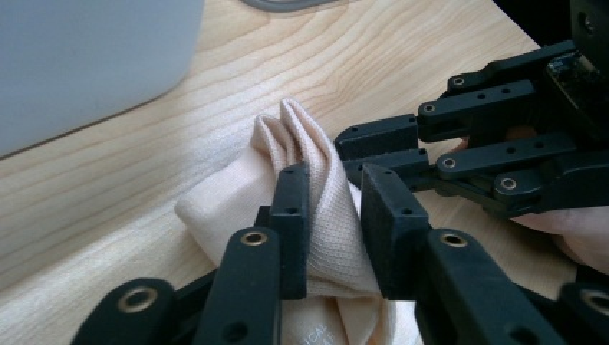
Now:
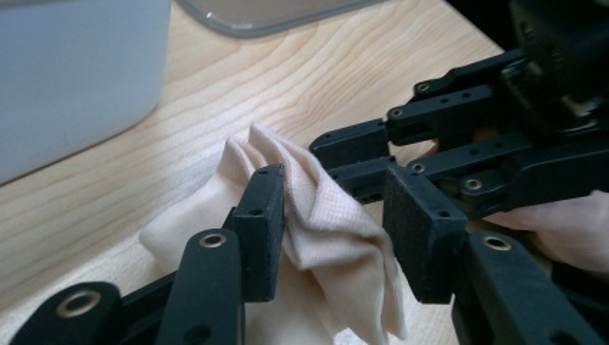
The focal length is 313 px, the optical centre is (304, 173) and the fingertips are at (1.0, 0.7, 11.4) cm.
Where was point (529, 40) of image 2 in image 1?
[589, 33]
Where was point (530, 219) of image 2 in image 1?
[561, 223]
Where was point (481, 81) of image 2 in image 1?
[523, 76]
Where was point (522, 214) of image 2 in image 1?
[553, 218]
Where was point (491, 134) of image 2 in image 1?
[529, 132]
